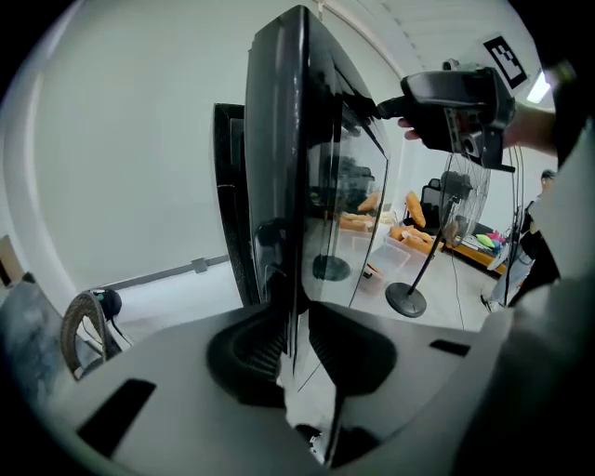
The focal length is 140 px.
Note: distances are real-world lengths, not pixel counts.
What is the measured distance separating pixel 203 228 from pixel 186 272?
315 mm

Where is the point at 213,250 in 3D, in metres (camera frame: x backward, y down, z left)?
(-0.748, 0.086, 0.498)

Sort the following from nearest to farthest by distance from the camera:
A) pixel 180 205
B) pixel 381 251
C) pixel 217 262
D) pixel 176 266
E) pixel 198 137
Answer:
pixel 198 137, pixel 180 205, pixel 176 266, pixel 217 262, pixel 381 251

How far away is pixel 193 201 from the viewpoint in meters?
0.576

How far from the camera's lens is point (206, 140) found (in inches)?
19.28

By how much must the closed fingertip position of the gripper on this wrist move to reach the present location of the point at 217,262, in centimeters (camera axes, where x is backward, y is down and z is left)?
(-69.5, 11.5, 52.0)

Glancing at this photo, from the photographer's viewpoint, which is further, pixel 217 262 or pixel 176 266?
pixel 217 262

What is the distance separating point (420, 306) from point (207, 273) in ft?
5.147

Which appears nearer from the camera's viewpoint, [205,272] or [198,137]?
[198,137]

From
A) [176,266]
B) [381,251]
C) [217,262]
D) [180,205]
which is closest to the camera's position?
[180,205]

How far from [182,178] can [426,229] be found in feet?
7.789

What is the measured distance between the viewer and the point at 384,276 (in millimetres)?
1001

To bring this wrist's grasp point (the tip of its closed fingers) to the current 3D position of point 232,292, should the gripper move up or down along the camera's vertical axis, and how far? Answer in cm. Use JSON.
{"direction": "down", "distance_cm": 24.9}

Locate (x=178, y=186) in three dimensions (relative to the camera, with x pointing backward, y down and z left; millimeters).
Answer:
(-503, -226, 546)

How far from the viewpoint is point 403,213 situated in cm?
193.3

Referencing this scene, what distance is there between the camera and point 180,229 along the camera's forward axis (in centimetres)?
59.0

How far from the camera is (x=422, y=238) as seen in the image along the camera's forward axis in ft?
4.110

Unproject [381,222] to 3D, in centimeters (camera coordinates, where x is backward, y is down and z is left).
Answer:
(-168.8, -17.7, -110.2)

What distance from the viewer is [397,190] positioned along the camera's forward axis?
189.1 cm

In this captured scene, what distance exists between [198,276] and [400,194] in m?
2.661

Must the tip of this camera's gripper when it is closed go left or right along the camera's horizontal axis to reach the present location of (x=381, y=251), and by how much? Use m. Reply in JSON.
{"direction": "right", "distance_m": 0.972}

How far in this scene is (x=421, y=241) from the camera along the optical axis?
1.236 meters

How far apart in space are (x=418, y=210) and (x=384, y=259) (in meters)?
0.902

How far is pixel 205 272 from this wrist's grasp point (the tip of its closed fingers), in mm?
859

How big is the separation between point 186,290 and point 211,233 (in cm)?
34.4

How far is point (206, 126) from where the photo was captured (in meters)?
0.460

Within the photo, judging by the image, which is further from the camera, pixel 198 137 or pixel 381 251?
pixel 381 251
